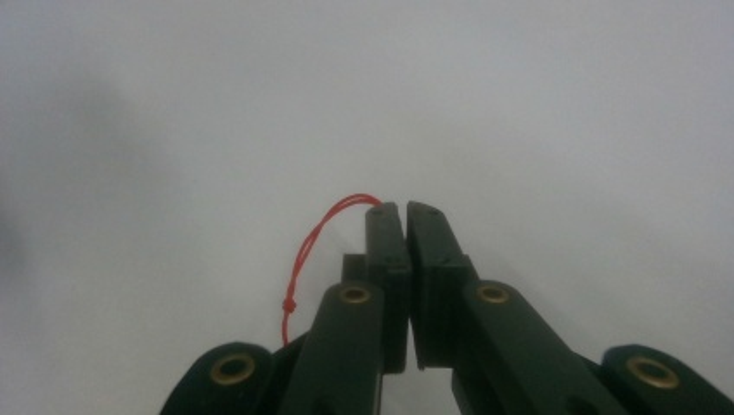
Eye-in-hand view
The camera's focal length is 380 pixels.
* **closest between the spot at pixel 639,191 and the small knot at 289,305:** small knot at 289,305
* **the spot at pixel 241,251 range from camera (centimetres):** 16
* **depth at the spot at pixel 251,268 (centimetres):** 16
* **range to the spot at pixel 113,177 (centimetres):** 18
